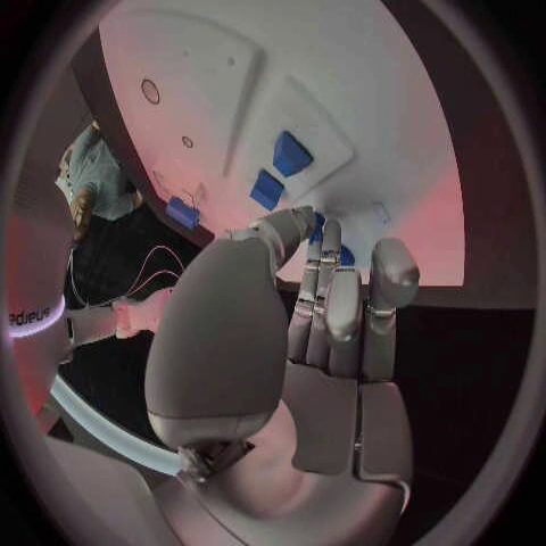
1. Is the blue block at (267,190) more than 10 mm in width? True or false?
True.
